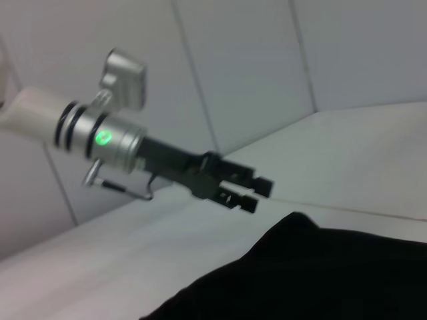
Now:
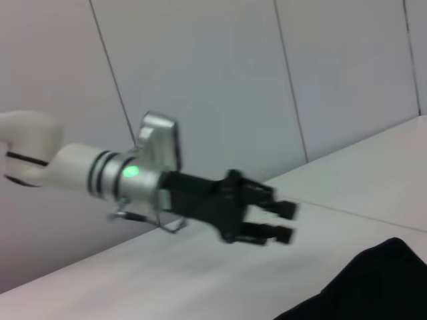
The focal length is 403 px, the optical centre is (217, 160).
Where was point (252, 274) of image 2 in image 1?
[166, 255]
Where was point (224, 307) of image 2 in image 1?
[138, 286]
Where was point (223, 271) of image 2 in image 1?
[138, 256]
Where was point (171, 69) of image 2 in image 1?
[81, 67]
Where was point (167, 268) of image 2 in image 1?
[83, 261]
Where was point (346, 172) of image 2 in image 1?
[254, 162]
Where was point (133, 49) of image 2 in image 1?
[39, 47]
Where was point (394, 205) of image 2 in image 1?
[291, 186]
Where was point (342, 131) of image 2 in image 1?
[251, 127]
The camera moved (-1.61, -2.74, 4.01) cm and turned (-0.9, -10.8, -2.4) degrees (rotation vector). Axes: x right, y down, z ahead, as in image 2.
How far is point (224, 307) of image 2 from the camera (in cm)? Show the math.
Match in image 1: (138, 286)
Lens distortion: small
Corrected for the turn = (138, 286) rotated by (0.9, 10.8, 2.4) degrees = (210, 275)
Shift in y = 275 - 307 = -32 px
Pixels from centre = 275 - 160 = 115 px
Depth = (focal length × move down - pixels from centre × move ahead) / shift = (403 × (-2.74) - 115 × 4.01) / (-32) = (-1104.22 - 461.15) / (-32) = -1565.37 / (-32) = 48.9 cm
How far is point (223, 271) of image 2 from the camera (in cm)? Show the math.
Match in image 1: (138, 256)
Lens distortion: small
Corrected for the turn = (138, 256) rotated by (0.9, 10.8, 2.4) degrees = (211, 246)
Shift in y = 246 - 271 = -25 px
Pixels from centre = 246 - 160 = 86 px
Depth = (focal length × move down - pixels from centre × move ahead) / shift = (403 × (-2.74) - 86 × 4.01) / (-25) = (-1104.22 - 344.86) / (-25) = -1449.08 / (-25) = 58.0 cm
